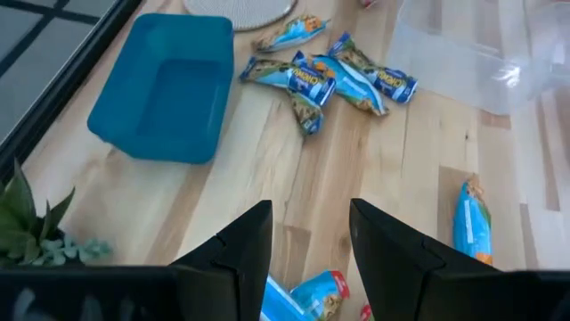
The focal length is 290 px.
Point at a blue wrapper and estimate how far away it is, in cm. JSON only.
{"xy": [396, 85], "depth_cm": 37.8}
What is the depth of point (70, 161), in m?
0.348
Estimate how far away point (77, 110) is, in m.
0.382
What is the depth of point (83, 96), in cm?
39.2
